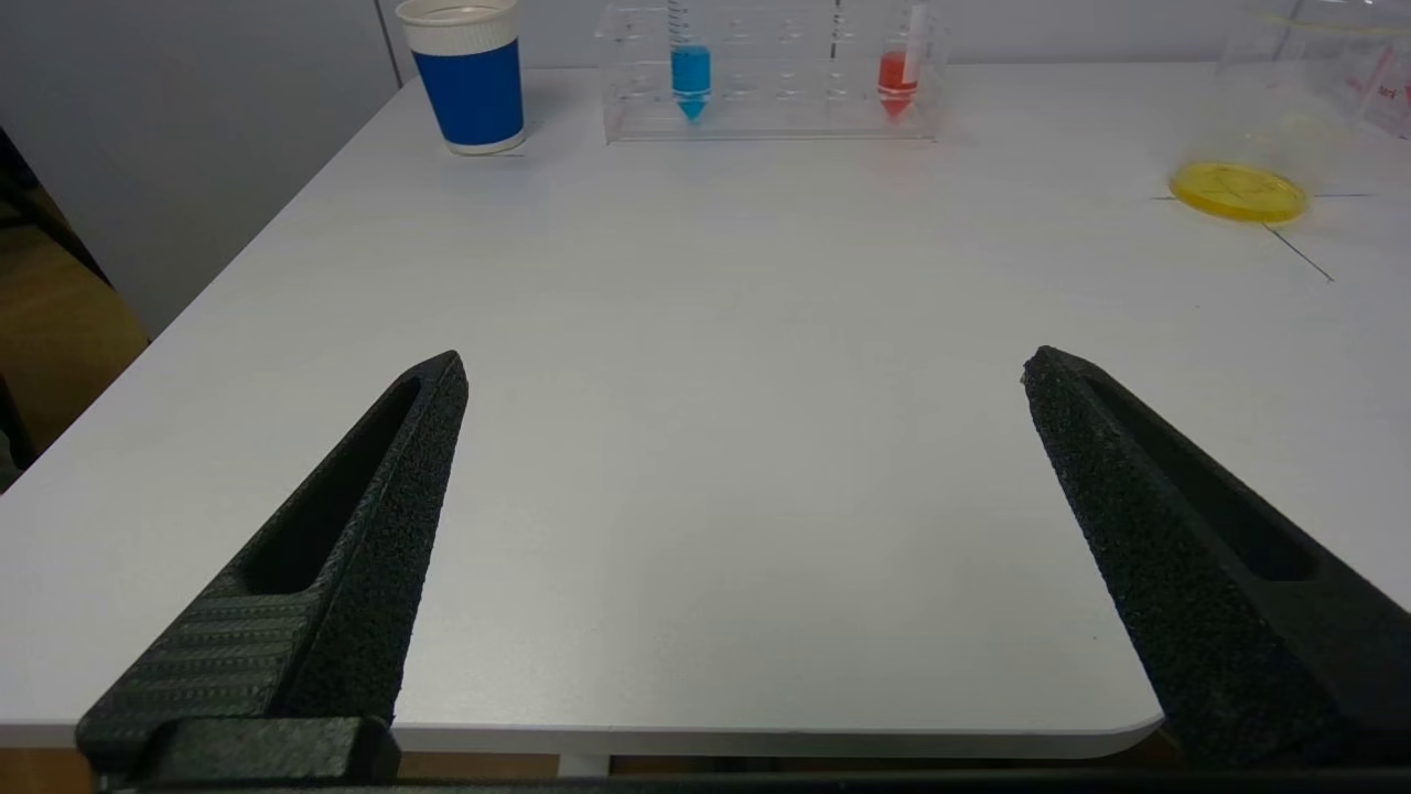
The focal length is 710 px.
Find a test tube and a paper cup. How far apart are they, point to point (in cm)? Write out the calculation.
Test tube: at (688, 51), depth ≈ 49.3 cm
Paper cup: at (463, 34), depth ≈ 44.6 cm
Gap across the image ≈ 14.2 cm
Depth gap = 49.3 − 44.6 = 4.7 cm
Total distance = √(gap across the image² + depth gap²) = √(14.2² + 4.7²) = 15.0 cm
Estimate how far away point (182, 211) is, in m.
0.799
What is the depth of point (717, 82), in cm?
54.1
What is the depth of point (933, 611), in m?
0.229
